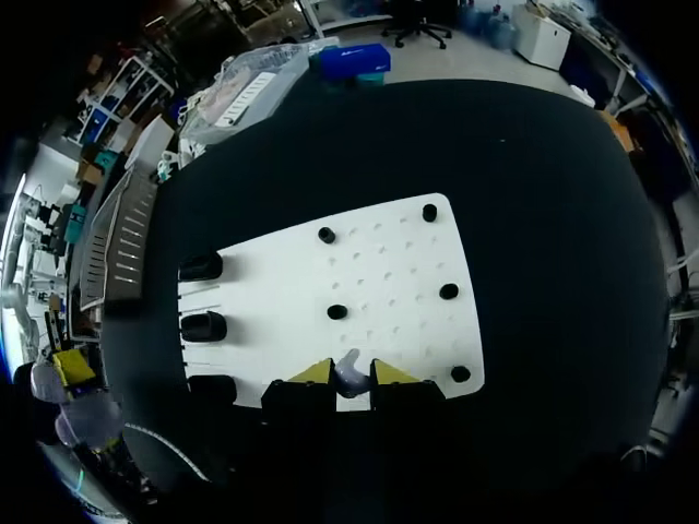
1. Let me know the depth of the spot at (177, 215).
About 256 millimetres
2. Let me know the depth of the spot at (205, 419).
About 188 millimetres
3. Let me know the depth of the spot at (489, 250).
About 158 millimetres
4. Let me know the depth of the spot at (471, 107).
About 182 millimetres
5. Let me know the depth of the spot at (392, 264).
About 166 millimetres
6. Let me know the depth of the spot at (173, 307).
About 226 millimetres
